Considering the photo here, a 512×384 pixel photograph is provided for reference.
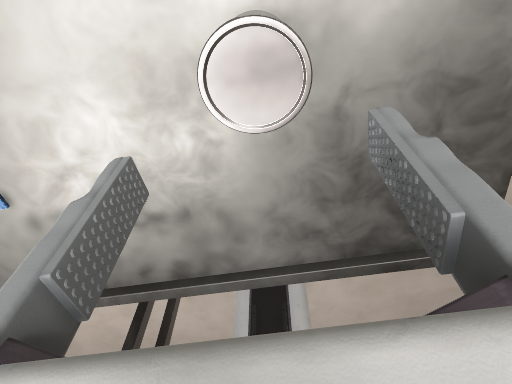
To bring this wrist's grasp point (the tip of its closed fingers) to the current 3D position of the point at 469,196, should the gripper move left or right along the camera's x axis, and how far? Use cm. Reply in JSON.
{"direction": "right", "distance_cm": 5.5}

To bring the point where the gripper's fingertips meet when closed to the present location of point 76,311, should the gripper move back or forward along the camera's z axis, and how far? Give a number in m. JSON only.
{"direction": "back", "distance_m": 0.048}

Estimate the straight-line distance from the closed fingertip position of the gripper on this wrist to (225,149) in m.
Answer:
0.27

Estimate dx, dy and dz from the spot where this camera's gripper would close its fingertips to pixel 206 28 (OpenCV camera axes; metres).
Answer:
(-0.048, -0.151, 0.184)

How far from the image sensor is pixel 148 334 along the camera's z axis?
84.33 inches

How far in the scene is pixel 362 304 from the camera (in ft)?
6.34

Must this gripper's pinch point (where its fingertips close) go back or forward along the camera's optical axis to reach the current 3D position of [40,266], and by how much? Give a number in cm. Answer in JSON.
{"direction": "back", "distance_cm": 5.4}

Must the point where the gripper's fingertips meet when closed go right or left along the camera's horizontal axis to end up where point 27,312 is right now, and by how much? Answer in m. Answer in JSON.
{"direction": "left", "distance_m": 0.057}

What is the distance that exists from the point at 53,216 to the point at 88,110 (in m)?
0.19

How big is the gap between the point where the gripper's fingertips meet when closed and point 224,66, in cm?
13.1

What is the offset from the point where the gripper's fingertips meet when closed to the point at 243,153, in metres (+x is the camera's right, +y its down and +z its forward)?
(-0.013, -0.033, 0.265)

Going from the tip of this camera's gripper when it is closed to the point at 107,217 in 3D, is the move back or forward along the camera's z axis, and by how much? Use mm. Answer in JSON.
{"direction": "back", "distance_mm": 25}

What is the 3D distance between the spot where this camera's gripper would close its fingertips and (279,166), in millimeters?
278

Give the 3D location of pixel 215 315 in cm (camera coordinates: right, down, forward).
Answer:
(-25.4, 77.6, 201.4)

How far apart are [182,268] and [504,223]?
1.676 feet

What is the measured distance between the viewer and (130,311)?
2001mm

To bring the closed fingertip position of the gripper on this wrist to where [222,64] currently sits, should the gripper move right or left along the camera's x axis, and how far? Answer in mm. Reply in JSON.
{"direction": "left", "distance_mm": 23}

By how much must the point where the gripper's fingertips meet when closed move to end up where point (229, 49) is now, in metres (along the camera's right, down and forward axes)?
(-0.017, -0.090, 0.094)

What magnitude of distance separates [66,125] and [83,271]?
355mm

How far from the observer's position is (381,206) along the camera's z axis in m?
0.46
